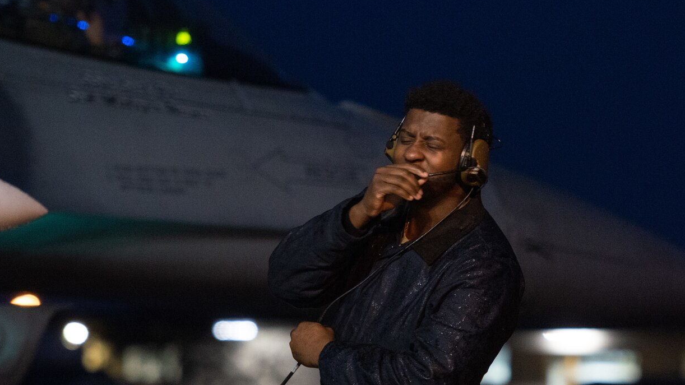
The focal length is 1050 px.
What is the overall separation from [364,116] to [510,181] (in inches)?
44.3

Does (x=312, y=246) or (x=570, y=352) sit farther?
(x=570, y=352)

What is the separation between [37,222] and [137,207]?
1.79 ft

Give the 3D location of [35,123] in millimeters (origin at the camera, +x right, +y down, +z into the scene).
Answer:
(-1680, -377, 5663)

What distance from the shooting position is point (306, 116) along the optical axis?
6.70 meters

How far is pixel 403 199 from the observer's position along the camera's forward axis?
8.69 feet

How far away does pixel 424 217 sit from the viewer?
9.37 ft

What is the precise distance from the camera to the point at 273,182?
6.19 meters

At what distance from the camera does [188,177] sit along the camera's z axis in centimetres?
597

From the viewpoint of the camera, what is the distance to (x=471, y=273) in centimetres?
257

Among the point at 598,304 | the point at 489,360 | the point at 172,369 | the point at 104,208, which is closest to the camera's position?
the point at 489,360

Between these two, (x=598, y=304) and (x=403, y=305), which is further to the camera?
(x=598, y=304)

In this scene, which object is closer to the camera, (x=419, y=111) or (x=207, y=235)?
(x=419, y=111)

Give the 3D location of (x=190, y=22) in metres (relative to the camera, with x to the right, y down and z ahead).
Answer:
(-0.99, -1.11, 6.80)

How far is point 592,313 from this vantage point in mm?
6796

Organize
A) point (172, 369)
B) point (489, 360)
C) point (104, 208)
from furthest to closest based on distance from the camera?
point (172, 369) → point (104, 208) → point (489, 360)

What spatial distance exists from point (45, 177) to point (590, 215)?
349 cm

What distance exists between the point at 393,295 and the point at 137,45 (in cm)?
421

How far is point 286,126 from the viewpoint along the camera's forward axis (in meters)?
6.53

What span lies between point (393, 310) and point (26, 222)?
237cm

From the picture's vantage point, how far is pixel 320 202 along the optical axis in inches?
246

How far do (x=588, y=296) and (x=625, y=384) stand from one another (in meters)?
12.1

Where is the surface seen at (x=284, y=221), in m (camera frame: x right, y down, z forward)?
(-0.34, 0.17, 6.11)
